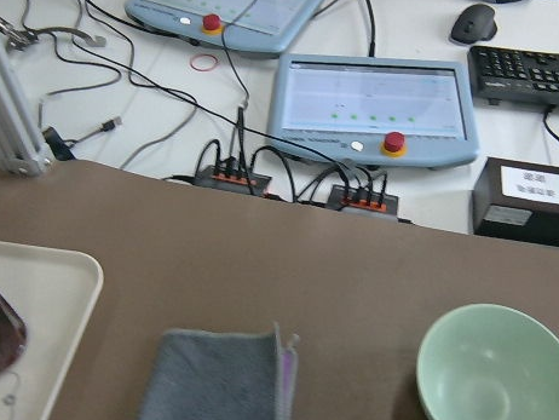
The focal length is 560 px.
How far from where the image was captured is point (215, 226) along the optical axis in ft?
2.015

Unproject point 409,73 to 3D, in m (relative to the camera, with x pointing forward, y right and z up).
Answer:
(0.847, 0.199, 0.209)

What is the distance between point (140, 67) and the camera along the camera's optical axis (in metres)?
0.945

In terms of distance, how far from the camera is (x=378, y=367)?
51.1 centimetres

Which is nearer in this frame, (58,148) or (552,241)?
(552,241)

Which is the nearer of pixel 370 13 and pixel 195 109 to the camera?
pixel 195 109

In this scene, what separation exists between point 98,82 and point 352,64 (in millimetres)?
405

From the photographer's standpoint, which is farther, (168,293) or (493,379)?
(168,293)

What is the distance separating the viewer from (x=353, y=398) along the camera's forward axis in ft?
1.615

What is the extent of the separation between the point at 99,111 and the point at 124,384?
503 millimetres

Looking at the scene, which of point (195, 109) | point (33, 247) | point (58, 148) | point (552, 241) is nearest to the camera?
point (33, 247)

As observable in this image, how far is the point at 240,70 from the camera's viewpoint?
3.048 ft

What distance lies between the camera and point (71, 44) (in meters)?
0.971

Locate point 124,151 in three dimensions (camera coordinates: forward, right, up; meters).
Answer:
(0.827, -0.223, 0.084)

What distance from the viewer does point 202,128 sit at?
2.820 feet

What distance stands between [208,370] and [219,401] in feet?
0.096

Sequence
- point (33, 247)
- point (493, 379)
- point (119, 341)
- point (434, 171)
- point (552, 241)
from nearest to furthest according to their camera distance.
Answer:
point (493, 379) → point (119, 341) → point (33, 247) → point (552, 241) → point (434, 171)

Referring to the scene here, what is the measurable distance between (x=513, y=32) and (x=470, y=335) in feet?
2.164

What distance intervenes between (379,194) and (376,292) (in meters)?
0.167

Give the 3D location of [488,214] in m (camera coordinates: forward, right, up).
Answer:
(0.622, 0.238, -0.005)

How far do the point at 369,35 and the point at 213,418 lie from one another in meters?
0.702

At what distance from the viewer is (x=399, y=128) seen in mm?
782

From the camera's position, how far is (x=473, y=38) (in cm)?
89.5
